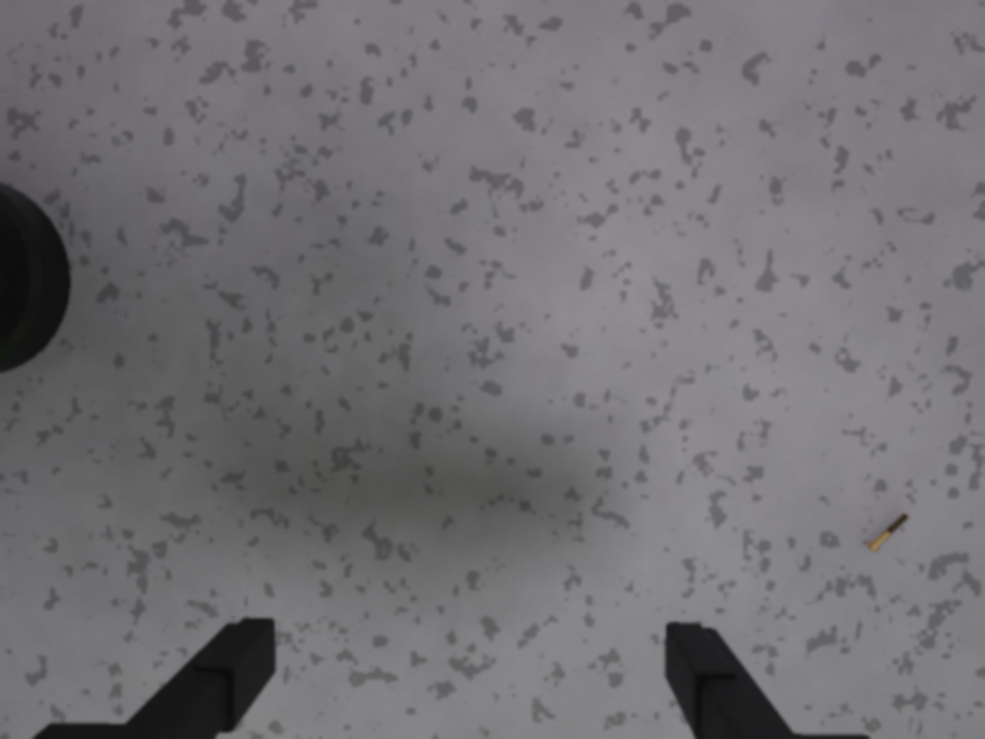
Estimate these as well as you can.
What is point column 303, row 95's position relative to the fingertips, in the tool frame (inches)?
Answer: left by 3.1, up by 7.6 and forward by 4.2
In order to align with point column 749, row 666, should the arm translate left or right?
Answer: right
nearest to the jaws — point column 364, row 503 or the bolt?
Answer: point column 364, row 503
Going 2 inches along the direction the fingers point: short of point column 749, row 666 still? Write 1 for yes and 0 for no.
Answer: 1
